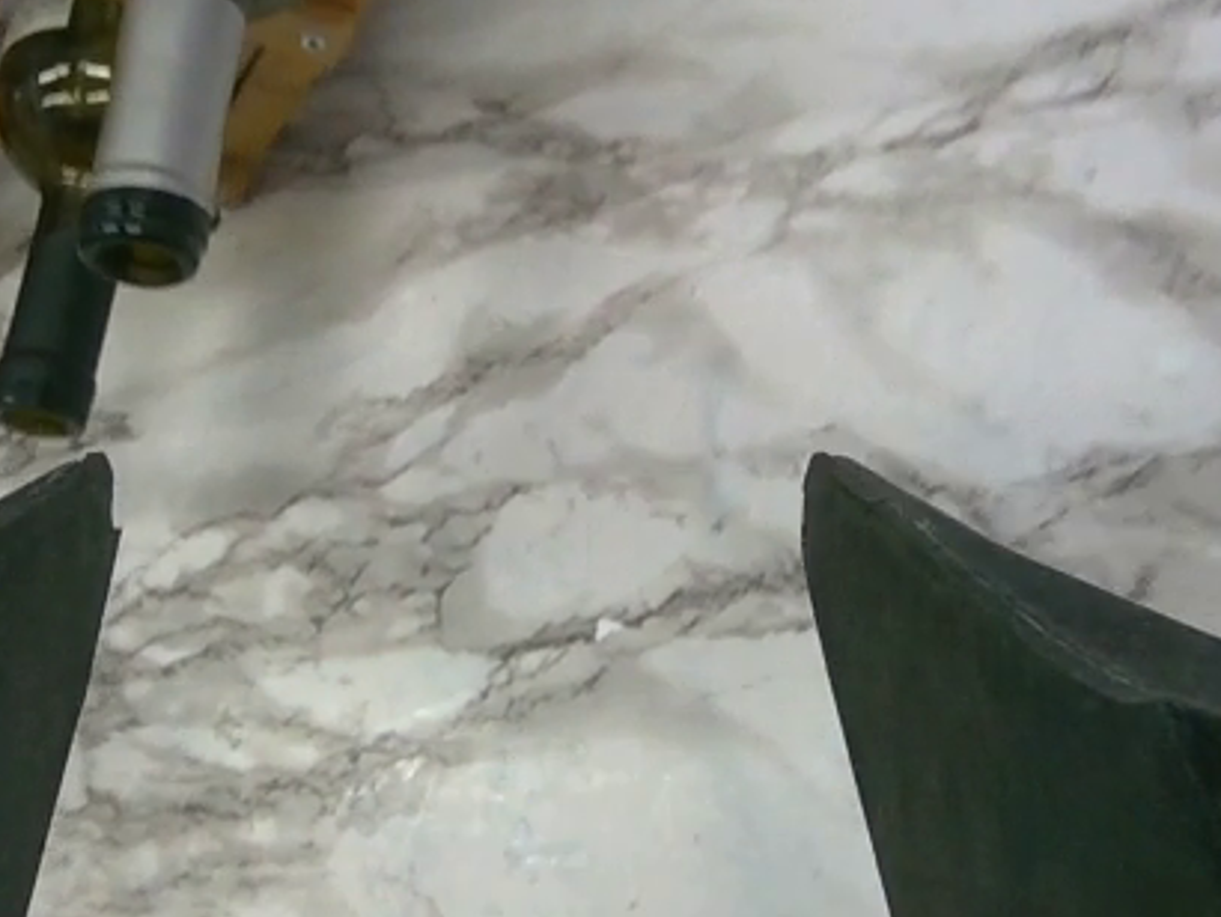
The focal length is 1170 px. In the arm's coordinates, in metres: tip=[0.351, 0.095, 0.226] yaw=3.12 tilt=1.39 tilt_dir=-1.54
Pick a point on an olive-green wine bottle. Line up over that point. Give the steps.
Olive-green wine bottle: at (58, 61)
Spot straight below the gripper: (710, 755)
Offset right in the image: about -0.161 m
Offset up in the image: about 0.193 m
Image right, in the arm's axes = (cos(yaw), sin(yaw)) = (cos(3.12), sin(3.12)) = (-1.000, 0.022)
Image up, in the arm's axes = (-sin(yaw), cos(yaw)) = (-0.022, -1.000)
Move = offset right * image right + offset up * image up = -0.161 * (-1.000, 0.022) + 0.193 * (-0.022, -1.000) = (0.157, -0.197) m
Goal = tip + move = (0.351, 0.095) + (0.157, -0.197) = (0.508, -0.102) m
Length of the move = sqrt(0.157^2 + (-0.197)^2) = 0.252 m
Lined up before the move (within 0.02 m)? 0.252 >= 0.02, so no
